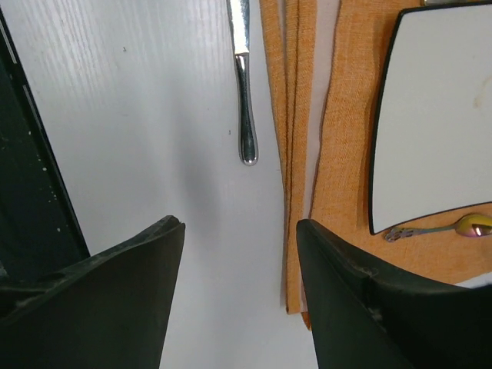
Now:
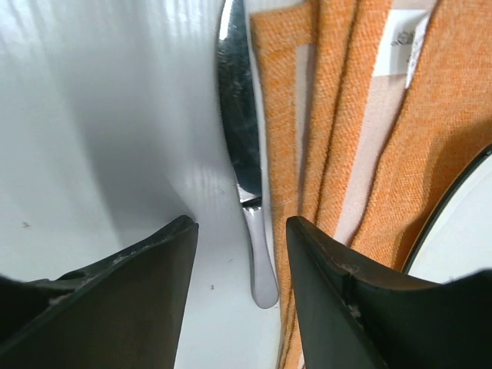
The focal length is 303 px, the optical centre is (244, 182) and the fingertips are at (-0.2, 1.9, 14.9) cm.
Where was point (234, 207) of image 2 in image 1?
[230, 57]
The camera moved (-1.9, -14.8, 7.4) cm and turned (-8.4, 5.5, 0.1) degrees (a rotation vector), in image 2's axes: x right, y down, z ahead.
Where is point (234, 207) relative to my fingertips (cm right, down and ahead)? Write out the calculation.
Same point in image 1: (230, 57)
Lens distortion: small
Without the rotation = (230, 57) rotated by (8.4, -5.5, -0.1) degrees = (198, 0)
Shift in y = 0 - 207 = -207 px
Pixels from centre = 0 - 182 = -182 px
Depth = (focal length * move down - pixels from centre * move ahead) / shift = (303 * (-14.8) - (-182) * 7.4) / (-207) = (-4484.4 - (-1346.8)) / (-207) = -3137.6 / (-207) = 15.2 cm
Right of the camera = (x - centre x) * depth / focal length = (234 - 244) * 15.2 / 303 = -0.5 cm
Down from the camera = (y - centre y) * depth / focal length = (207 - 182) * 15.2 / 303 = 1.3 cm
Offset = (right, down, depth) - fingertips = (-0.5, 1.3, 15.2) - (-0.2, 1.9, 14.9) = (-0.3, -0.6, 0.3) cm
Would the fingertips close on that exact spot? maybe
